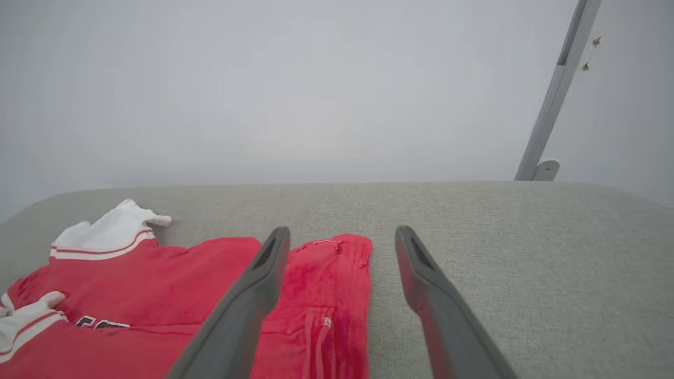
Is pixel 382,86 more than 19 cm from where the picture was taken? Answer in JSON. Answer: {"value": true}
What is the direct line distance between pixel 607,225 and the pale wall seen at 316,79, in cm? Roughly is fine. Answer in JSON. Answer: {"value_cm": 44}
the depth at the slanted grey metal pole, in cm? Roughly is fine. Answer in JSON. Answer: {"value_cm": 44}
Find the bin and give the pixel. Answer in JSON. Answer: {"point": null}
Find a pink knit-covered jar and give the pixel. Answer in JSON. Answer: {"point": null}
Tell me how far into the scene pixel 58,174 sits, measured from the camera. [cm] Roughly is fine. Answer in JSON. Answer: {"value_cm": 66}
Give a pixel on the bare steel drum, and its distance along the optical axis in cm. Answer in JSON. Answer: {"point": null, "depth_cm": null}
